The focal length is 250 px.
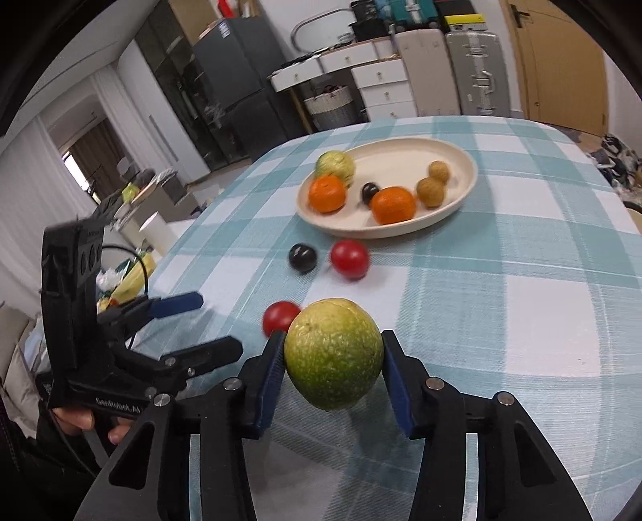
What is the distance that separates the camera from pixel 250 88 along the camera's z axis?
1.677 meters

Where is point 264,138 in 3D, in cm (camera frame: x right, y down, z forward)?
(-69.8, -142.5, 216.9)

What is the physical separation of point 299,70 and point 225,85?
35.56 inches

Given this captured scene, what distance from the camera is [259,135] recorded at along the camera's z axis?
7.084 ft

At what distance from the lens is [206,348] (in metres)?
0.130

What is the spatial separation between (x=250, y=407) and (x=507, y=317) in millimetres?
158

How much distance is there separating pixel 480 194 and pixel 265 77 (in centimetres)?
231.2

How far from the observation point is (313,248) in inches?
8.60

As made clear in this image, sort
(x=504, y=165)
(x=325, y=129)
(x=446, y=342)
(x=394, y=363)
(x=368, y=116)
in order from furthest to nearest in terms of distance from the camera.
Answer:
(x=325, y=129) → (x=368, y=116) → (x=504, y=165) → (x=446, y=342) → (x=394, y=363)

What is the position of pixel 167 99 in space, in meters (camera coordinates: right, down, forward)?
(-2.200, -2.359, 2.054)

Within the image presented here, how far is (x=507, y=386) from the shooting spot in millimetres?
107

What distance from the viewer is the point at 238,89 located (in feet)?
5.610

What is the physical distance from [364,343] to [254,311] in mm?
143

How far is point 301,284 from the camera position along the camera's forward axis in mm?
217

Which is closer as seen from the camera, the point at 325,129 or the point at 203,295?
the point at 203,295

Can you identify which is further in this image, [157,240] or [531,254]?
[157,240]

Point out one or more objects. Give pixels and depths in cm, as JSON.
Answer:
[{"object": "table", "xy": [521, 320], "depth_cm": 12.7}]

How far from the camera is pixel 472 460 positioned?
8.9 centimetres
